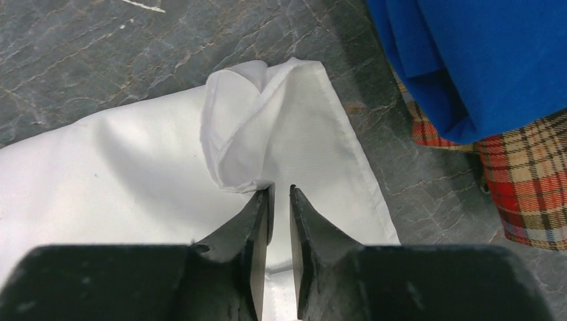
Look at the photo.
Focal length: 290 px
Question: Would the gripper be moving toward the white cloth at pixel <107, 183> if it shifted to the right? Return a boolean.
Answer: False

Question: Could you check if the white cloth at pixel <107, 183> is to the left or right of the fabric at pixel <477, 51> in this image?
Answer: left

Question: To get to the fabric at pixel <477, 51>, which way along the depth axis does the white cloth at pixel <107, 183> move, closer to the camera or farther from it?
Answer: closer

